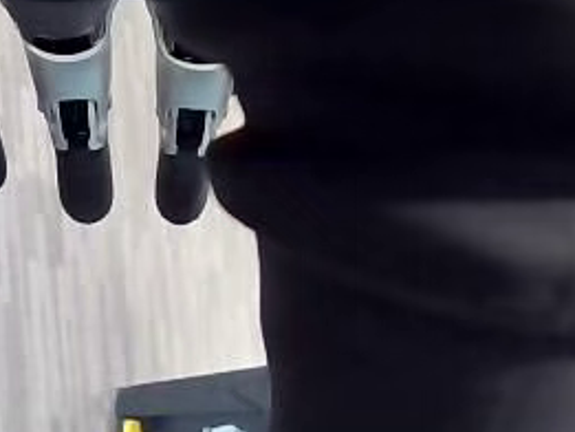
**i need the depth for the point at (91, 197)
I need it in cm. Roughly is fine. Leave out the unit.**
18

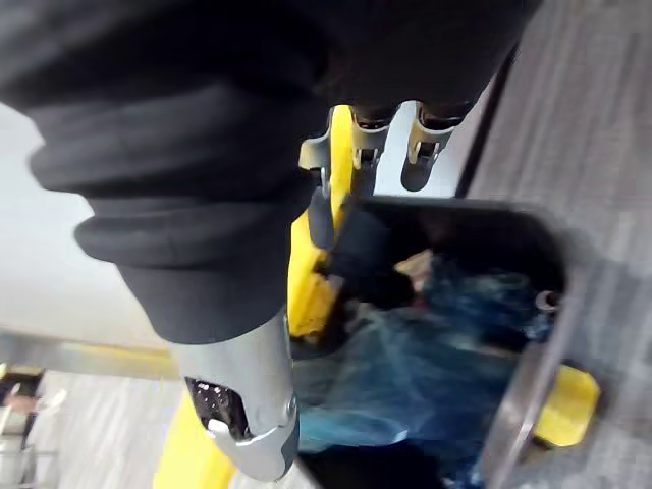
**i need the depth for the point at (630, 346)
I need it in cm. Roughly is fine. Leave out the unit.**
45

